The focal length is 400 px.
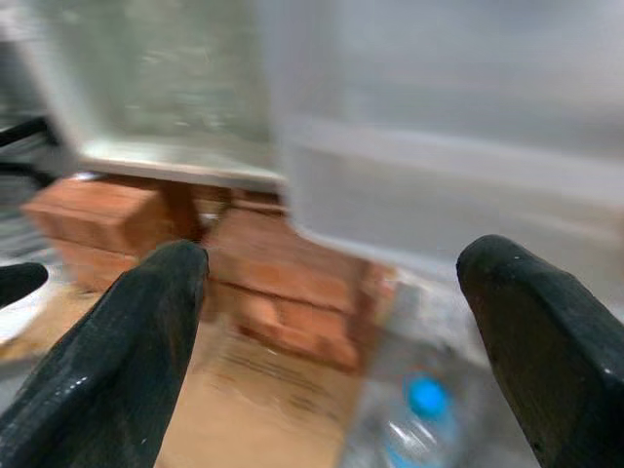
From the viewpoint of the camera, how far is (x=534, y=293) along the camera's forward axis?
2.76 inches

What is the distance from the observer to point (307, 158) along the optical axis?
34.0cm

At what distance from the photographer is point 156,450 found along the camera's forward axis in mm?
72

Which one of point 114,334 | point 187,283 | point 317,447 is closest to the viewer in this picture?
point 114,334

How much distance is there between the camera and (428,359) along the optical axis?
0.606 metres

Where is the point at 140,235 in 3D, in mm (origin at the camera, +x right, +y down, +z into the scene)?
(-275, 8, 646)

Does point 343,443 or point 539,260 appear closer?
point 539,260

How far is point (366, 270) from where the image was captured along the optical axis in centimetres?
55.7

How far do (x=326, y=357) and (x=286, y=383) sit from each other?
7.1cm

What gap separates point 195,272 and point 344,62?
307 mm

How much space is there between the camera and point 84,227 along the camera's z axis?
63.8 centimetres

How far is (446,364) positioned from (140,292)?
23.96 inches

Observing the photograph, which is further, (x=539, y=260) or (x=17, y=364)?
(x=17, y=364)

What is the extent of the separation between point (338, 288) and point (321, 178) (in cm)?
18.7

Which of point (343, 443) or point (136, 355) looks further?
point (343, 443)

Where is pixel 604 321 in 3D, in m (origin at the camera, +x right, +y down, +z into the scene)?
(0.047, 0.014, 0.062)

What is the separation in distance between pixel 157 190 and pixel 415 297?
48.4cm

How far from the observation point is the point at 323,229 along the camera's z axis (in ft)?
1.235

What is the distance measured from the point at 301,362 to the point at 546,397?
22.68 inches

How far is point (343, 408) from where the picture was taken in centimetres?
55.5

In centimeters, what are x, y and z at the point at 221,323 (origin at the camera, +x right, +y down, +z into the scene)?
(-15.2, 16.2, 69.0)

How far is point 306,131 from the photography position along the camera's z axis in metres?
0.322

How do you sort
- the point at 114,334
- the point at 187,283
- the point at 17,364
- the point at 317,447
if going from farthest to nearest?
the point at 17,364 > the point at 317,447 > the point at 187,283 > the point at 114,334
